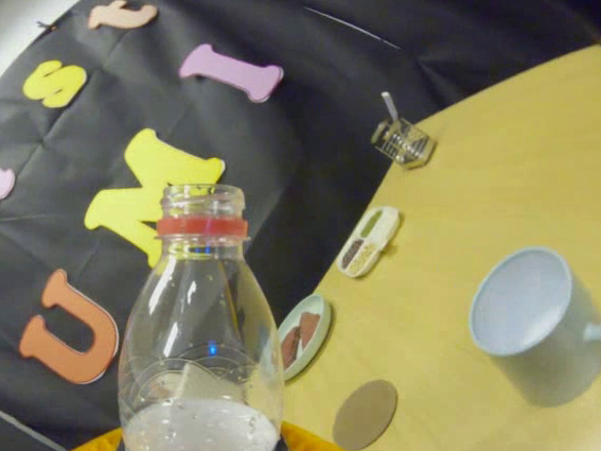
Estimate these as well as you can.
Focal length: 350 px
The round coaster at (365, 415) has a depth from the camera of 371 mm.
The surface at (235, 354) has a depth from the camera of 93 mm.
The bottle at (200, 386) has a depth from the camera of 85 mm.
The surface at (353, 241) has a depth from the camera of 801 mm.
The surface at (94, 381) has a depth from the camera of 751 mm.
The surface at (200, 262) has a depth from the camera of 101 mm.
